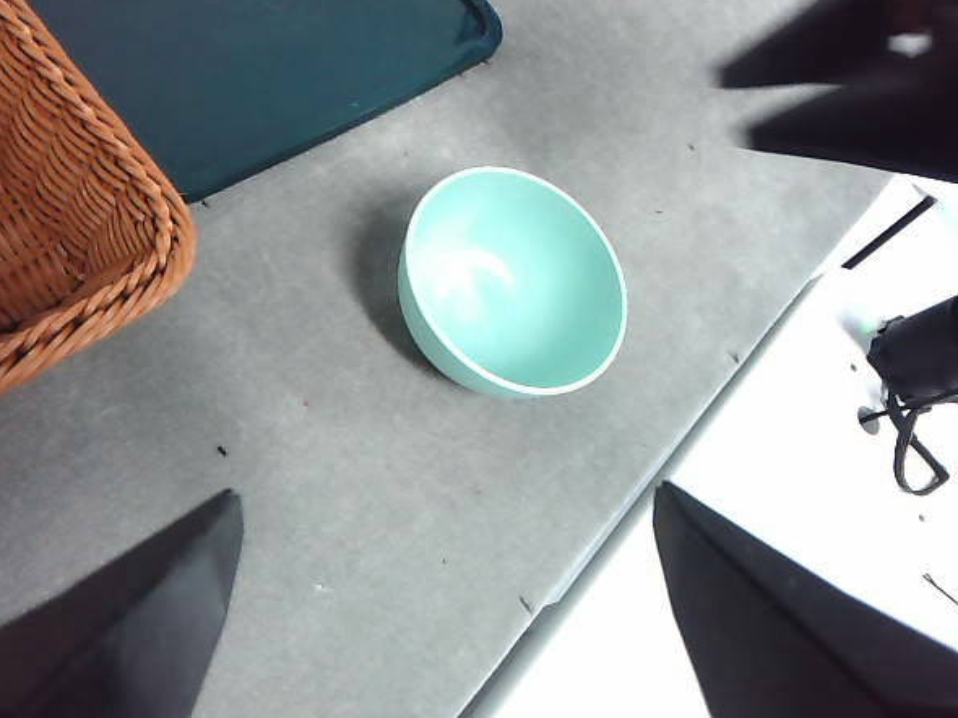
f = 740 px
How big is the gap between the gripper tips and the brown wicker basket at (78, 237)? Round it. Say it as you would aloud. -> ten inches
